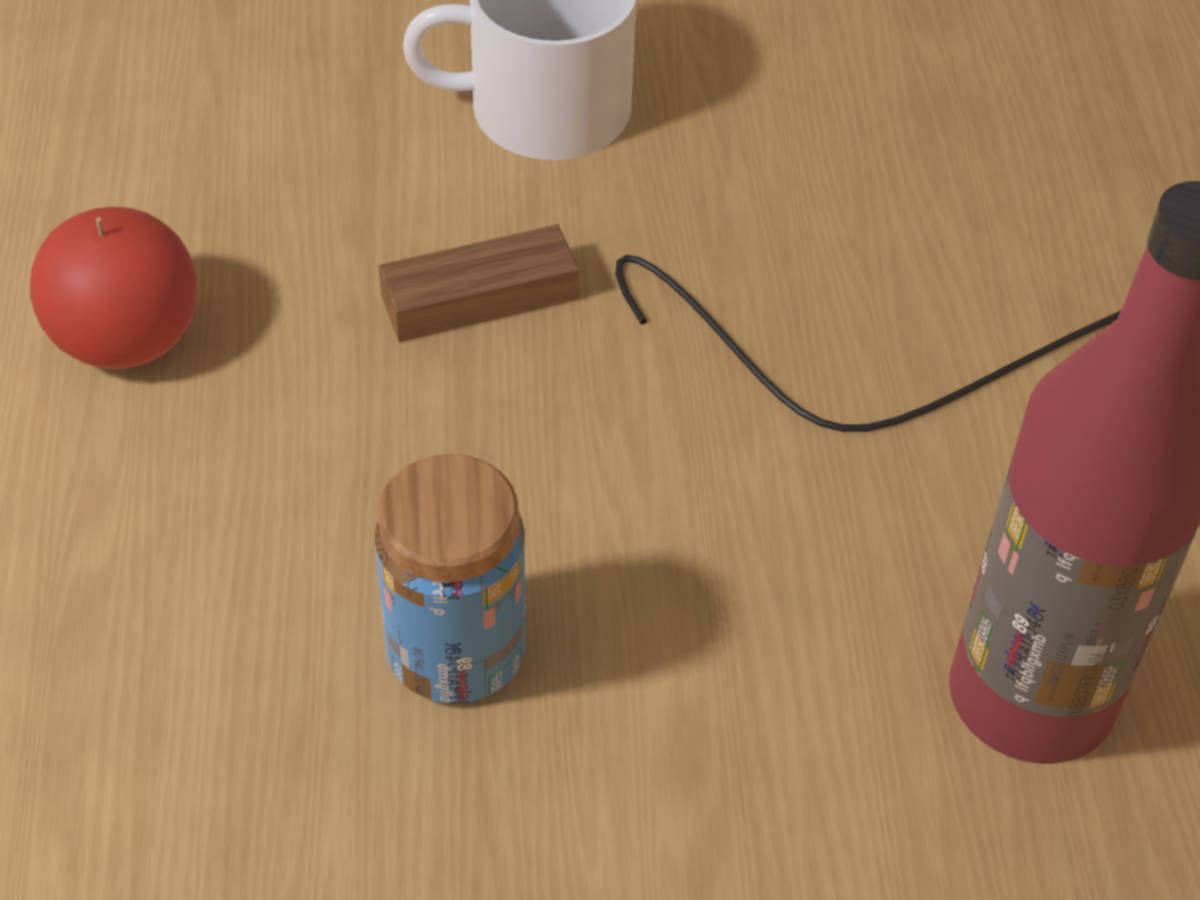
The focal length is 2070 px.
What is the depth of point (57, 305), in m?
0.981
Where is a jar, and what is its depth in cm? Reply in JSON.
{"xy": [452, 577], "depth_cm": 83.6}
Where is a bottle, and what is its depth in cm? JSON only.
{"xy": [1092, 517], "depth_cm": 76.6}
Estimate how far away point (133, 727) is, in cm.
90.3
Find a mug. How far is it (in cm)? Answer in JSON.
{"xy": [540, 76], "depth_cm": 108.3}
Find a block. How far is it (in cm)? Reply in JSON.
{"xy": [479, 282], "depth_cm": 103.8}
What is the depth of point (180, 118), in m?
1.143
